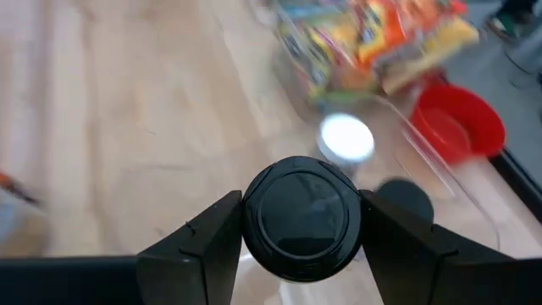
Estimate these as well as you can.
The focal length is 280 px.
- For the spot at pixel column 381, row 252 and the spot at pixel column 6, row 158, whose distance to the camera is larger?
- The spot at pixel column 6, row 158
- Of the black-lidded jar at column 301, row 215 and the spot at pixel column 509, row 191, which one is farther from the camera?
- The spot at pixel column 509, row 191
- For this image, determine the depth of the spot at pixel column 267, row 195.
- About 0.093 meters
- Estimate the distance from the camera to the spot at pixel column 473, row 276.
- About 0.049 meters
